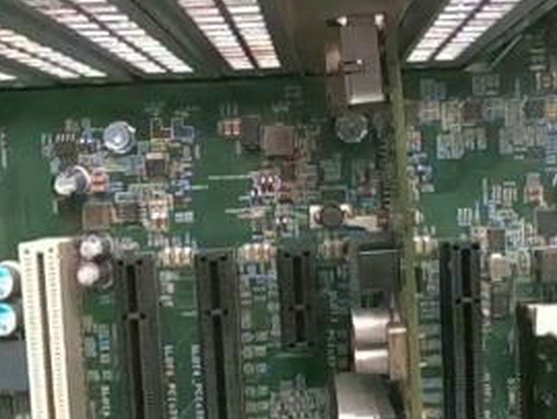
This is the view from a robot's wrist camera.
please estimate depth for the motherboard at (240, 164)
Around 20.8 cm
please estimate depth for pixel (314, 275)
Around 20.6 cm
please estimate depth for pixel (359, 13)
Around 12.6 cm
